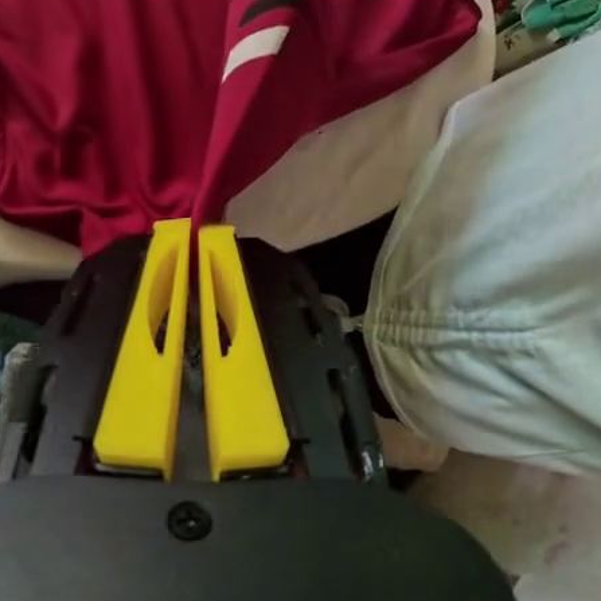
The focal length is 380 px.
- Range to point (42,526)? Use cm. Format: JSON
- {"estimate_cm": 4.3}
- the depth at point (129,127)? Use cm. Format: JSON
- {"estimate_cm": 24.4}
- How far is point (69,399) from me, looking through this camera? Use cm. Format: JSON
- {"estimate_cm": 6.4}
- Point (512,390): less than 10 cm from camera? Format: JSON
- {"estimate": false}
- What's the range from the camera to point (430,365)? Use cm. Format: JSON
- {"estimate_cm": 29.7}
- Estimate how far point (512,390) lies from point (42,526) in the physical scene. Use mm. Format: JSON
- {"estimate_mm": 269}
